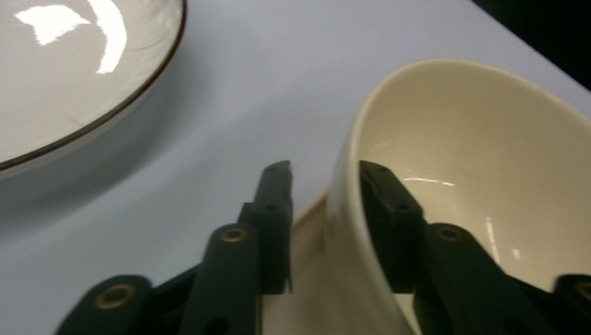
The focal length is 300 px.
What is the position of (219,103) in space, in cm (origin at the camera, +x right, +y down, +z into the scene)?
(-3.9, -3.3, 15.5)

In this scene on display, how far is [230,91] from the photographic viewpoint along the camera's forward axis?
6.29 inches

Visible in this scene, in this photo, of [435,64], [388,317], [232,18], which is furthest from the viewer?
[232,18]

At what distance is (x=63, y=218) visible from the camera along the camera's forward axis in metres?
0.112

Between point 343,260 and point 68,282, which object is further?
point 68,282

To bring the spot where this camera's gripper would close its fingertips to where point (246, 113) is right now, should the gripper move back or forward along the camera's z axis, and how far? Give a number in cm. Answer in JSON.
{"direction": "forward", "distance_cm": 4.3}

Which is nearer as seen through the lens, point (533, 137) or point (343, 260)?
point (343, 260)

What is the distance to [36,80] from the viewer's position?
130mm

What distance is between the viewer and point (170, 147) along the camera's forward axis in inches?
5.38

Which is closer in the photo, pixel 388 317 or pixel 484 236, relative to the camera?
pixel 388 317

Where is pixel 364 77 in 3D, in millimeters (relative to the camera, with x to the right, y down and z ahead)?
(44, -58, 194)

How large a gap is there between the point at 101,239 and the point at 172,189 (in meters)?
0.031

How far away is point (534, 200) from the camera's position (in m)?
0.114

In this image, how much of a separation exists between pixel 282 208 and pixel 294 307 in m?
0.057

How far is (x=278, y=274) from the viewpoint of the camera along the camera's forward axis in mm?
73

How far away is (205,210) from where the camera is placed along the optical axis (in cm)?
12.8

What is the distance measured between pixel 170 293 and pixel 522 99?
124 millimetres

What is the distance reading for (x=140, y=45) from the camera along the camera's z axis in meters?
0.141

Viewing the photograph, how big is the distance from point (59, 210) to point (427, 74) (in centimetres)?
14.3

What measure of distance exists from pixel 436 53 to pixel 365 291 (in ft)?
0.709

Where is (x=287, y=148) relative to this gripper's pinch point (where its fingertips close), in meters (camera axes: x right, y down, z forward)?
(-0.014, -0.017, 0.040)

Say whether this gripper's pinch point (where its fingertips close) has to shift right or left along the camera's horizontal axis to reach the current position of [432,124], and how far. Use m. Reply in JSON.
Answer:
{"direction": "right", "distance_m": 0.048}

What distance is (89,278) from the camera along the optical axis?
0.106 meters

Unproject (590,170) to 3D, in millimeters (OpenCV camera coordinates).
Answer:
(97, 1, 99)

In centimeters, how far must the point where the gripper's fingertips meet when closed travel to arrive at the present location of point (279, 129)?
5.5

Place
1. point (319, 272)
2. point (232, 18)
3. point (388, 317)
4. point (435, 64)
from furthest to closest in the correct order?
1. point (232, 18)
2. point (319, 272)
3. point (435, 64)
4. point (388, 317)
